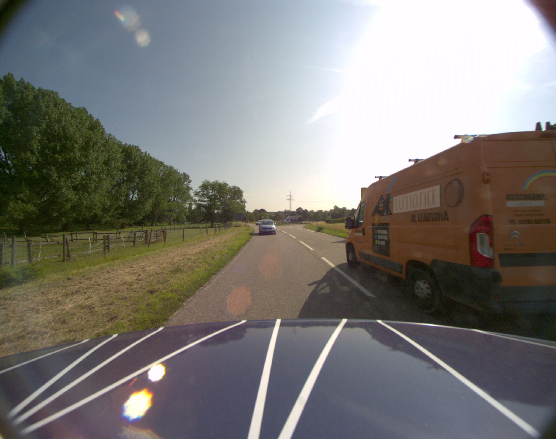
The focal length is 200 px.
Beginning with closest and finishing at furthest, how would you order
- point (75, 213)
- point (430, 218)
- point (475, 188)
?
point (475, 188)
point (430, 218)
point (75, 213)

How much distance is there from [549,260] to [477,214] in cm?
72

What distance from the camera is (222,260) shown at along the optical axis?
776cm

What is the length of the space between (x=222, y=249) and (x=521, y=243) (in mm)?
10844

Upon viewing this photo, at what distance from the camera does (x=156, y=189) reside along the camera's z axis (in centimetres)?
7740

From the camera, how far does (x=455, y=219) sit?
97.2 inches

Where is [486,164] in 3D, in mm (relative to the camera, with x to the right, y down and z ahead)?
(2281, -628, 2151)

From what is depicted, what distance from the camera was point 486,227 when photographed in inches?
82.4

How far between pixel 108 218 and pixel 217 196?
34.0 m

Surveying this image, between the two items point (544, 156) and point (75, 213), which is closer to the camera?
point (544, 156)

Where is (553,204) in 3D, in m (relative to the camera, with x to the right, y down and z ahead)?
(2.24, -0.14, 1.59)

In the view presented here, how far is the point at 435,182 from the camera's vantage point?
9.28 feet

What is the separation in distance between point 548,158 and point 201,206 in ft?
258

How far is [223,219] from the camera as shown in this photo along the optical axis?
258 ft

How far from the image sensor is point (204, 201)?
7404cm

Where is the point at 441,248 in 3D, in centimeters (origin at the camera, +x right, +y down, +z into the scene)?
(220, 37, 265)

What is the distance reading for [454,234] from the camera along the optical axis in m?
2.46

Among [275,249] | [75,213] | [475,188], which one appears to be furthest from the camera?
[75,213]

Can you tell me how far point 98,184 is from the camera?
4693cm

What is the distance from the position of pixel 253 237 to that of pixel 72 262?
11.8m

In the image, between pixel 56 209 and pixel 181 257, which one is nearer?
pixel 181 257

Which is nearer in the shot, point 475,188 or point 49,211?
point 475,188

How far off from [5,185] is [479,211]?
59931 mm
